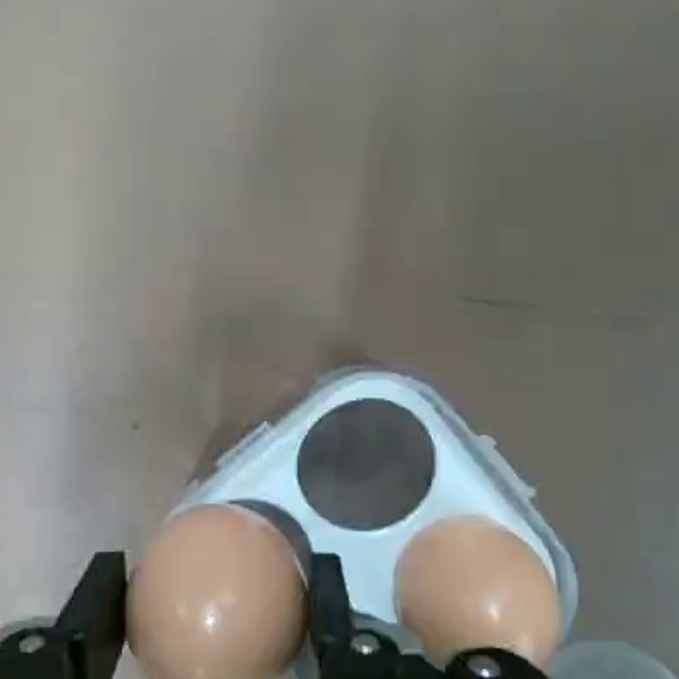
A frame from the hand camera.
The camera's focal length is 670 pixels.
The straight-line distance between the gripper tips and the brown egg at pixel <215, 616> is 3 centimetres.
